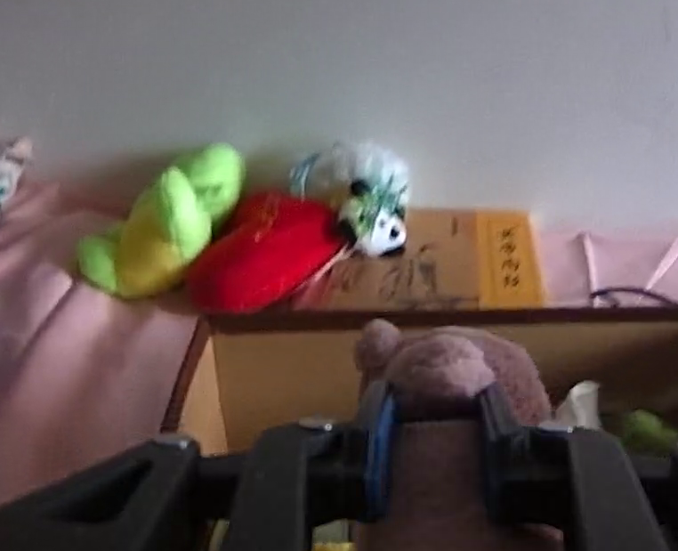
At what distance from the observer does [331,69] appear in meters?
0.604

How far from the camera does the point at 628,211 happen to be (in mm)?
630

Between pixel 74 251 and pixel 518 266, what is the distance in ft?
1.347

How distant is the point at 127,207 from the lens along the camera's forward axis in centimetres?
67.9

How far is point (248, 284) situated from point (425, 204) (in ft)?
0.746

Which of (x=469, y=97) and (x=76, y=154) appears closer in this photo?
(x=469, y=97)

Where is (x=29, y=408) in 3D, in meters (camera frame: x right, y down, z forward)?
(-0.221, 0.095, 0.427)

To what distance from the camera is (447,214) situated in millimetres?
650

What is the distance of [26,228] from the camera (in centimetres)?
63.6

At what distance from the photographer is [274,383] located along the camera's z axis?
36.2 cm

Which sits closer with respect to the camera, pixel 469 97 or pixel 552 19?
pixel 552 19

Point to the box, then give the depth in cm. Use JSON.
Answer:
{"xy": [605, 345], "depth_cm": 35.4}

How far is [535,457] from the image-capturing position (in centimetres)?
9.8

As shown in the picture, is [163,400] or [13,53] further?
[13,53]

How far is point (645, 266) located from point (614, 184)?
0.091 meters

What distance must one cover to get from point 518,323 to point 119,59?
495mm

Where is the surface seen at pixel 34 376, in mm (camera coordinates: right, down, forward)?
(-229, 76, 453)

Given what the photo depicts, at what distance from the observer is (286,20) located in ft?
1.922
